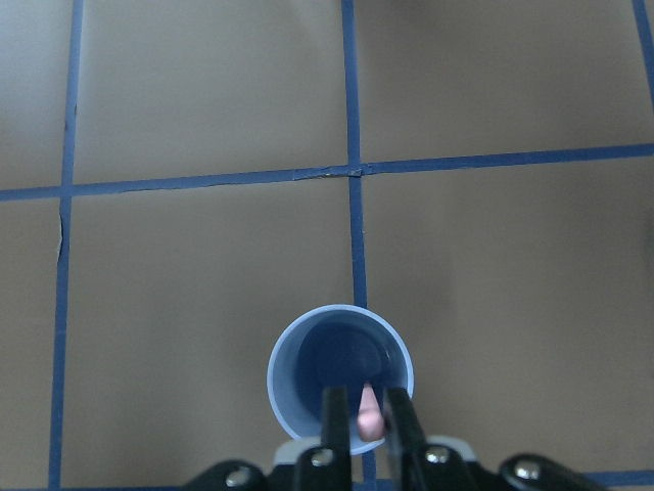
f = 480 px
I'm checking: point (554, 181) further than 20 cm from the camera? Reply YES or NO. YES
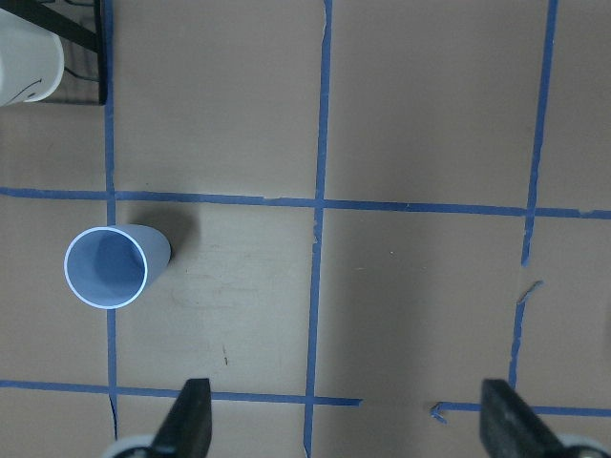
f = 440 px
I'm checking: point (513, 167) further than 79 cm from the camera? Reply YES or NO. NO
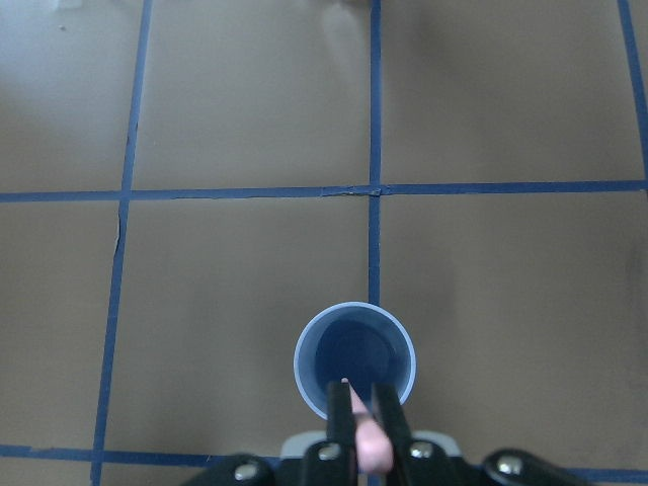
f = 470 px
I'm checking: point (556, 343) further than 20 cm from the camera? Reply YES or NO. YES
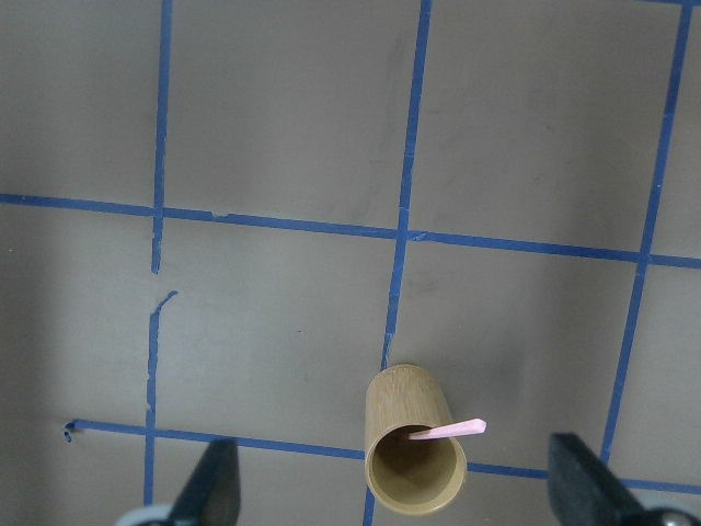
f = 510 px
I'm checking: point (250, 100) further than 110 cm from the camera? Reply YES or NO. NO
